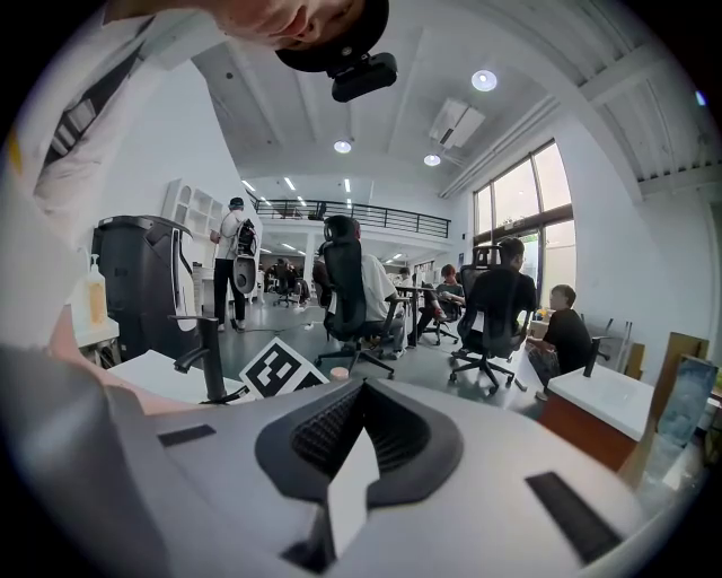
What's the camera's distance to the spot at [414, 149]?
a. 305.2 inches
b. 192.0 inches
b

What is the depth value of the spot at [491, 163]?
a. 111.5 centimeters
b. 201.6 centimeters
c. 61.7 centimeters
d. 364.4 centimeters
d

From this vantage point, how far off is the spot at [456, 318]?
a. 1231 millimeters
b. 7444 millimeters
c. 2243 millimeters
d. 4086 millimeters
c

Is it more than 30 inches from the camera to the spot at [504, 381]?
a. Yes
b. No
a

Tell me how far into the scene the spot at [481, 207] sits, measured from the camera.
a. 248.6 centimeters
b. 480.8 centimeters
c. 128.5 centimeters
b

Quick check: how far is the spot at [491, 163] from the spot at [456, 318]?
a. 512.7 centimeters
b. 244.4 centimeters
a

